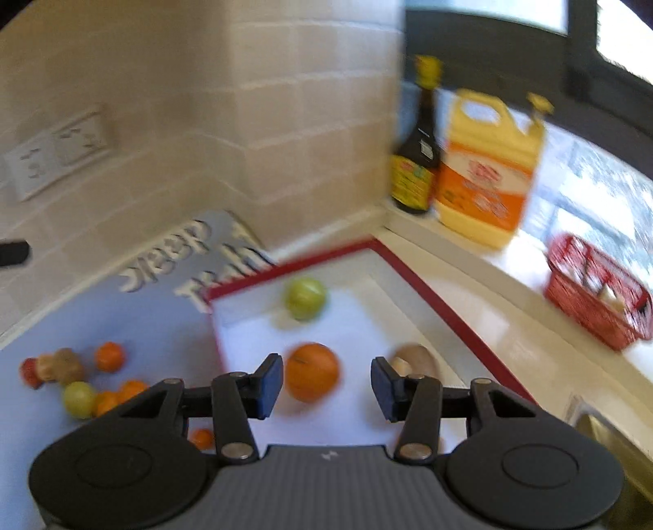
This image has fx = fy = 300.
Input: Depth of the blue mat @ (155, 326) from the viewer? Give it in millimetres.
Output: Estimated at 364 mm.
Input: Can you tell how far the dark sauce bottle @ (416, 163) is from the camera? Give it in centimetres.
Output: Close to 43.2 cm.
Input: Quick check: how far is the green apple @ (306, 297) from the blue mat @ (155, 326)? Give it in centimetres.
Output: ~21.3 cm
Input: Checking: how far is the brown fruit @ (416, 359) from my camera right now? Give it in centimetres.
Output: Its depth is about 25.8 cm.
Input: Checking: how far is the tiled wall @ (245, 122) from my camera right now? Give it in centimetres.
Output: Close to 29.7 cm.
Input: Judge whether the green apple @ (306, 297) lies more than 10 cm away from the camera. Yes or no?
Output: yes
